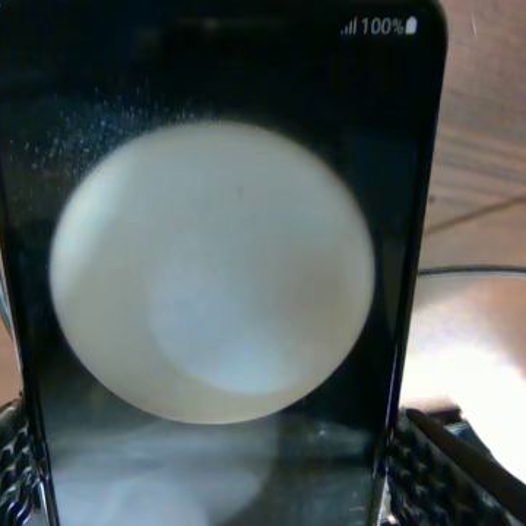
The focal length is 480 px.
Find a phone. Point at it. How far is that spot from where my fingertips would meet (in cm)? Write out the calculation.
Where the fingertips would meet: pixel (216, 432), depth ≈ 9.5 cm
Phone: pixel (127, 86), depth ≈ 7.0 cm
Forward = object depth - fingertip depth = 7.0 - 9.5 = -2.5 cm
Right of the fingertips ≈ -1.3 cm
Down from the fingertips ≈ -6.0 cm
Straight-line distance = sqrt(forward^2 + right^2 + down^2) = sqrt((-2.5)^2 + (-1.3)^2 + (-6.0)^2) = 6.6 cm
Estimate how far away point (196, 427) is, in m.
0.09
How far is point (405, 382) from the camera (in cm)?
43.2
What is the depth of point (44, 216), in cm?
7.5
